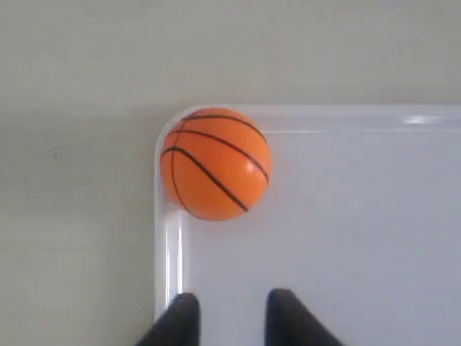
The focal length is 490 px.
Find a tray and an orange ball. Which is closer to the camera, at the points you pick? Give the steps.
Tray: at (416, 250), depth: about 30.2 cm
Orange ball: at (215, 164), depth: about 24.0 cm
Depths: 24.0 < 30.2
Answer: orange ball
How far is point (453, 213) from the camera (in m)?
0.306
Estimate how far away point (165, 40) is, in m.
0.308
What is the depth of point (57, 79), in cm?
30.0
